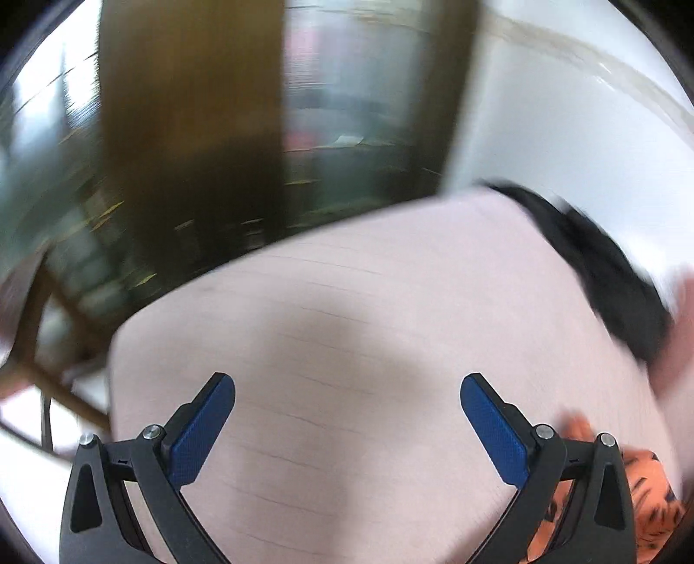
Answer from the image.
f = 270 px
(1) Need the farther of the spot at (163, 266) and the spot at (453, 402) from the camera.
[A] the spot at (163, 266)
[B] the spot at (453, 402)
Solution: [A]
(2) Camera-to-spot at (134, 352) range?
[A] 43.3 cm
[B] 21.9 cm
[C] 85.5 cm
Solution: [B]
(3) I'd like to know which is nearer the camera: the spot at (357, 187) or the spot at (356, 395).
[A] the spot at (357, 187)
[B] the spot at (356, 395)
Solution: [B]
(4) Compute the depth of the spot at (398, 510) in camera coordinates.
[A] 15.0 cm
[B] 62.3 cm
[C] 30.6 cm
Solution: [A]
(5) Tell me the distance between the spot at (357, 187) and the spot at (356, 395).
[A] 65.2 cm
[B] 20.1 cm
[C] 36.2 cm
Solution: [A]
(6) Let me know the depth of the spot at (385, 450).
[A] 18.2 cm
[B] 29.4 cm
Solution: [A]
